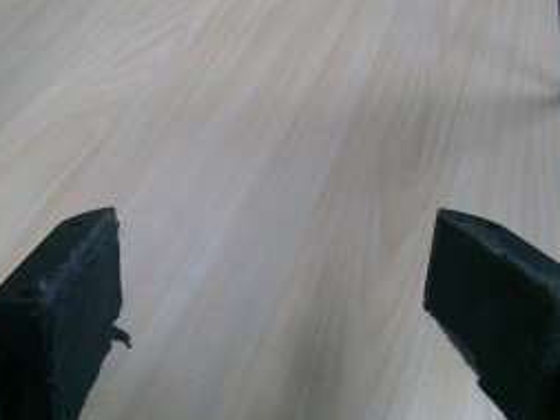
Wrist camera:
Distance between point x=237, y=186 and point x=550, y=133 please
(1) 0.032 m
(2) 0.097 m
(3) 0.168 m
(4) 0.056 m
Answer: (3) 0.168 m
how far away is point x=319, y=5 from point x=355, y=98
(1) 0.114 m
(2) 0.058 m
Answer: (1) 0.114 m
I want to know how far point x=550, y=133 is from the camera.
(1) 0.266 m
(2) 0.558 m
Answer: (1) 0.266 m
